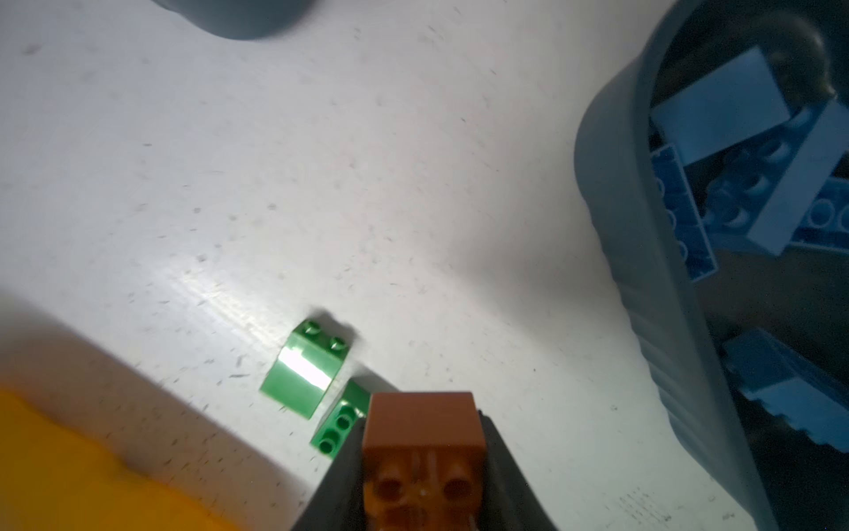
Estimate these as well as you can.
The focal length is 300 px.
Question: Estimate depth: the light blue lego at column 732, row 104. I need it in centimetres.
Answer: 12.8

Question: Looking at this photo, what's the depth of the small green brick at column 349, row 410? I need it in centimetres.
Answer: 15.8

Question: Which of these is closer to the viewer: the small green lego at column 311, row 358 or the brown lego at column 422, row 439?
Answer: brown lego

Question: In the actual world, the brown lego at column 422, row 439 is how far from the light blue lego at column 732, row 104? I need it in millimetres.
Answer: 178

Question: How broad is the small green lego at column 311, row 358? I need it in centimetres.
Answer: 3.1

